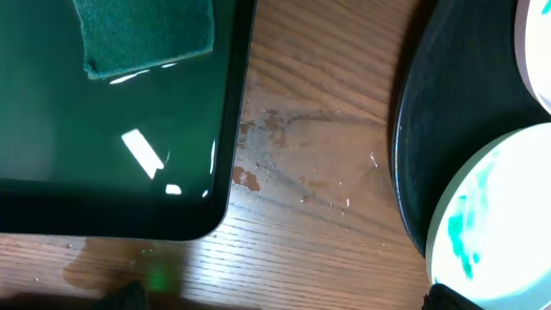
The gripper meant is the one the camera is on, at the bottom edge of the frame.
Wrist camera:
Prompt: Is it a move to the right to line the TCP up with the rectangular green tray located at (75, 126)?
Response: No.

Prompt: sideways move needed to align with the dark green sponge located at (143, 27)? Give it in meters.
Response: About 0.069 m to the left.

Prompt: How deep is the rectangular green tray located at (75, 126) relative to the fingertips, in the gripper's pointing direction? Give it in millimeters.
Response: It's 123 mm.

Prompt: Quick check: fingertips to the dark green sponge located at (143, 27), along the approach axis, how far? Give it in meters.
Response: Estimated 0.109 m.

